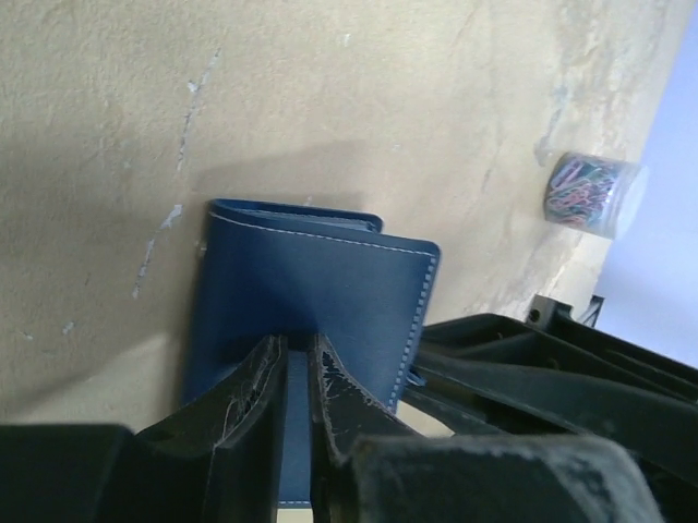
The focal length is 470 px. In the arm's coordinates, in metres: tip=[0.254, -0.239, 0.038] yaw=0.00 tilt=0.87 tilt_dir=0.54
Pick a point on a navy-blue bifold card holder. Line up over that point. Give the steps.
Navy-blue bifold card holder: pixel (305, 271)
Spot straight below the gripper: (235, 309)
Error right in the picture ~ 0.006 m
Error up in the picture ~ 0.023 m
Picture right, in the arm's axes = (cos(yaw), sin(yaw)) = (cos(0.00), sin(0.00)) = (1.000, 0.000)
Picture up, in the arm's axes = (-sin(yaw), cos(yaw)) = (0.000, 1.000)
Move = error right * picture right + error up * picture up = 0.006 * (1.000, 0.000) + 0.023 * (0.000, 1.000) = (0.006, 0.023) m
Goal = tip + move = (0.254, -0.239) + (0.006, 0.023) = (0.260, -0.216) m
Length of the move = sqrt(0.006**2 + 0.023**2) = 0.024 m
Lined up to begin with (within 0.02 m)? 0.024 >= 0.02, so no
